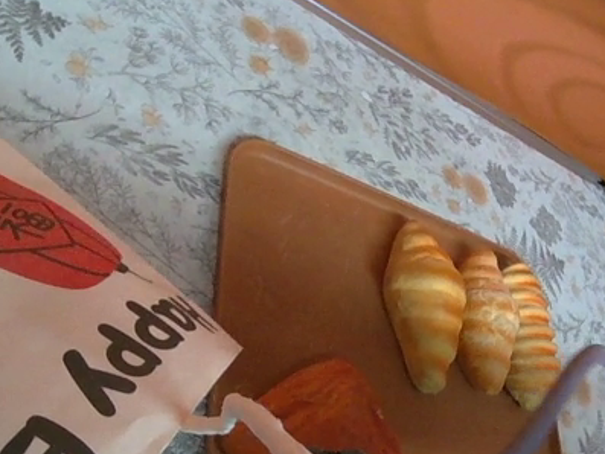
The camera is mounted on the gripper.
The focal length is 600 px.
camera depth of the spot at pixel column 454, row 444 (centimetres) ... 48.4
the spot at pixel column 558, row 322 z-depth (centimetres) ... 66.8
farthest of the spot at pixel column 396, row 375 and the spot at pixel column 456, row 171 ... spot at pixel column 456, row 171
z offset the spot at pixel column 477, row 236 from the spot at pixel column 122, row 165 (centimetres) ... 21.5
